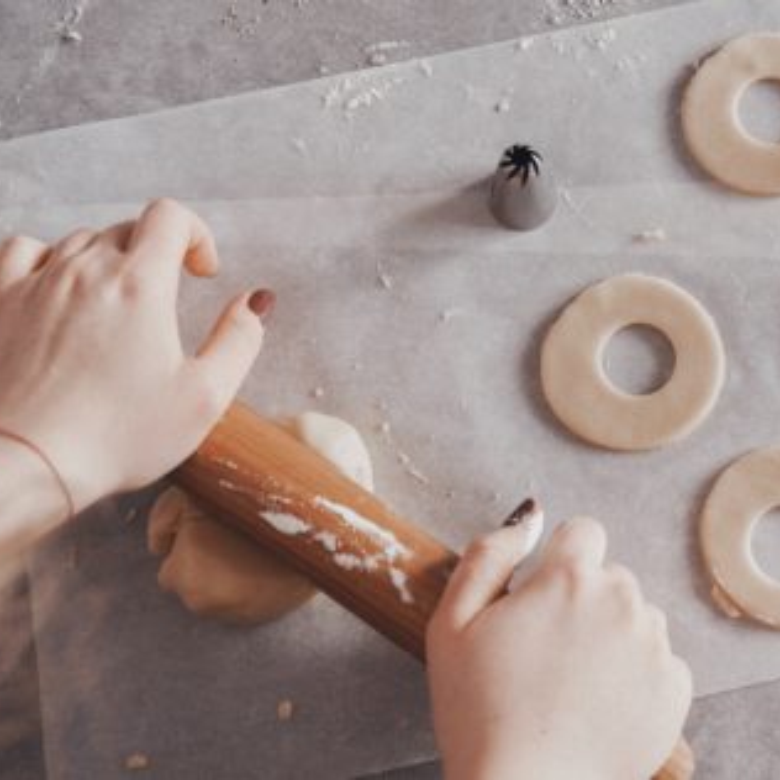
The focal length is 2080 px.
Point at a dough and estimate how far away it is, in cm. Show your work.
Location: (230, 551)
Edges: (181, 598), (359, 435)
Size in the image = sqrt((359 - 181)**2 + (598 - 435)**2) = 241 px
Real size ~ 11.0 cm
Depth = focal length * real size / size in the image = 2080 * 11.0 / 241 = 94.9 cm
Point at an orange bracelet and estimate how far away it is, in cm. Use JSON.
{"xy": [33, 450], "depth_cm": 87.9}
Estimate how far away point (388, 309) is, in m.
1.014
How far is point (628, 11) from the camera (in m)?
1.053
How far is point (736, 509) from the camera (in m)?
0.993
